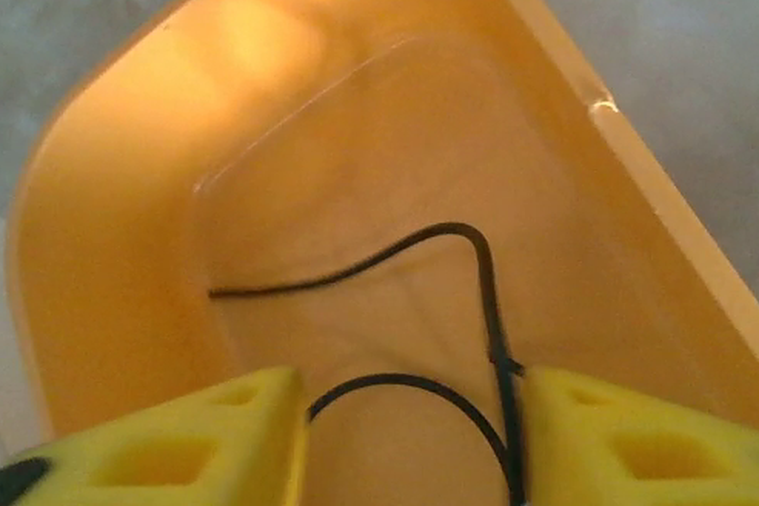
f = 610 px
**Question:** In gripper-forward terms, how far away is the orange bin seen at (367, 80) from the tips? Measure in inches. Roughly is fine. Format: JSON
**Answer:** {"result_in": 5}

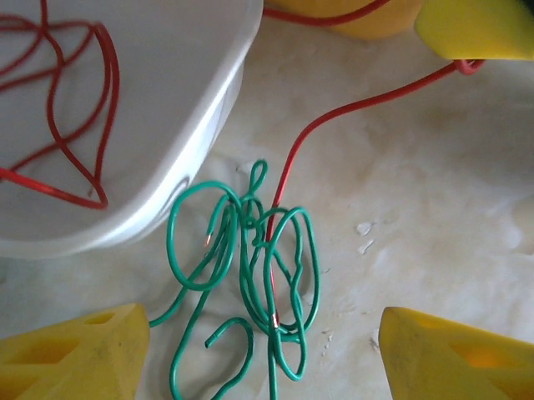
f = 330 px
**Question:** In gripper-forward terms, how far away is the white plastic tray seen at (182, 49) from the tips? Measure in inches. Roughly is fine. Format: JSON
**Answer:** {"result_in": 6}

